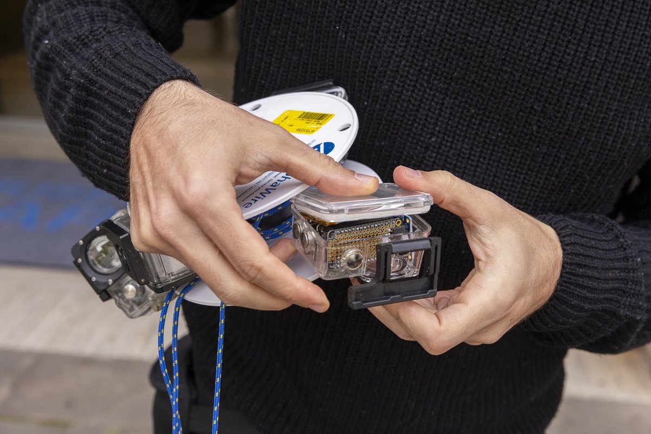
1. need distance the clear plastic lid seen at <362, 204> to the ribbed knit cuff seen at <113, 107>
They're about 16.0 cm apart.
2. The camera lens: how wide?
Close to 2.5 cm.
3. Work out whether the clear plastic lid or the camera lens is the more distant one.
That's the camera lens.
